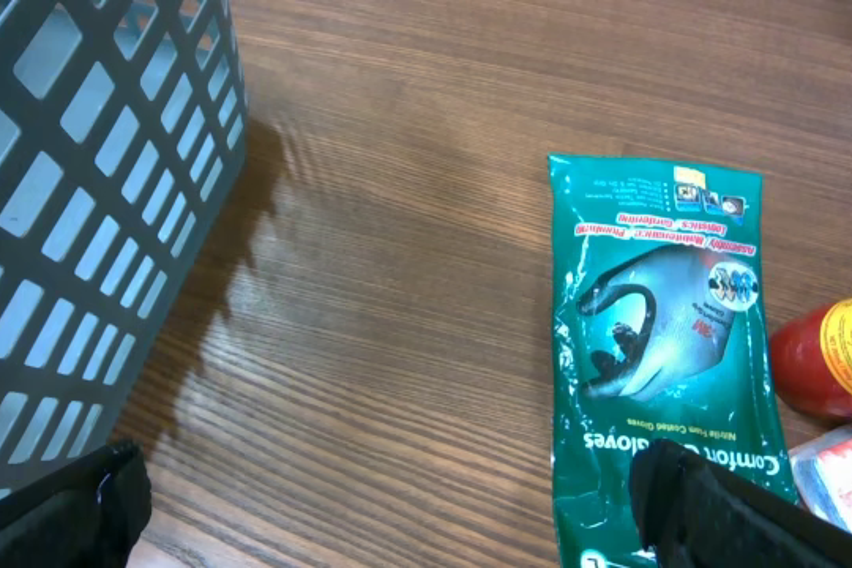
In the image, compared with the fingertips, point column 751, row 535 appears lower.
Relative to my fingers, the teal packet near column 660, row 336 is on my right.
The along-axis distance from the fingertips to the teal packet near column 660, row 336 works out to 185 millimeters.
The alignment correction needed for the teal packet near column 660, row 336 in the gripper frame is 154 millimeters to the right and 86 millimeters down.
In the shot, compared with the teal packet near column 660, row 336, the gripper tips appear lower.
